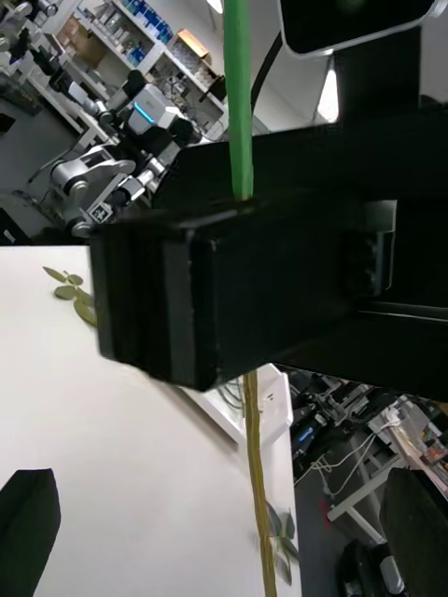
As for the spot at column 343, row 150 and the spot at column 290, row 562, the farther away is the spot at column 290, row 562.
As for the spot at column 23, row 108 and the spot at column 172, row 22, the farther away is the spot at column 172, row 22.
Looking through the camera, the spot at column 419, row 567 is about nine centimetres away.
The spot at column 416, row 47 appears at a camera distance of ten centimetres.
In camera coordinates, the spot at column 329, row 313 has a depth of eight centimetres.
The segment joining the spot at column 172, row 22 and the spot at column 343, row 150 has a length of six hundred forty-one centimetres.
